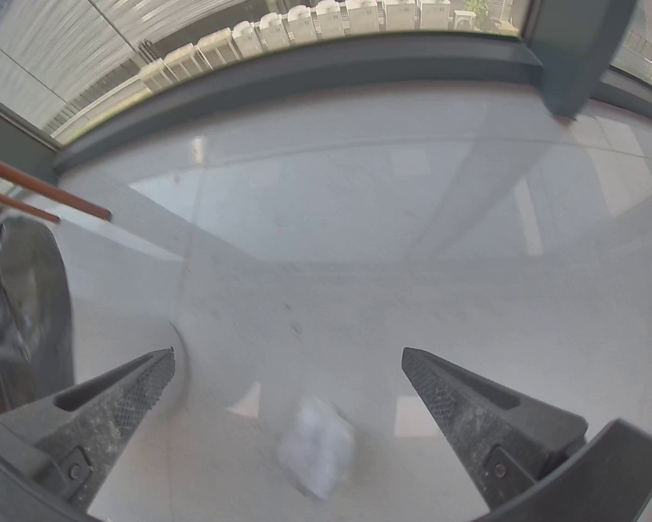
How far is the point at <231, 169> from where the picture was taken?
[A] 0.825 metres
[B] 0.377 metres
B
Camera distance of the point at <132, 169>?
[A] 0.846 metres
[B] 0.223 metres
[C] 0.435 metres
C
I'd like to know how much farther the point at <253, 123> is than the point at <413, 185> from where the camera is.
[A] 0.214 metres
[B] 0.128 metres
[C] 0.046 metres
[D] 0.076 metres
D
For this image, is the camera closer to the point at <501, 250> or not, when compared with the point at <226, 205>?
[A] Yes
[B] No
A
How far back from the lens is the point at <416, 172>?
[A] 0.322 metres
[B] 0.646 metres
A
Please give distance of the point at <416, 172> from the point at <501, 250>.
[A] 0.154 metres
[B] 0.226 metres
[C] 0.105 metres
A
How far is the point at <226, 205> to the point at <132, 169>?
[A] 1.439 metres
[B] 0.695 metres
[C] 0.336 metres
C
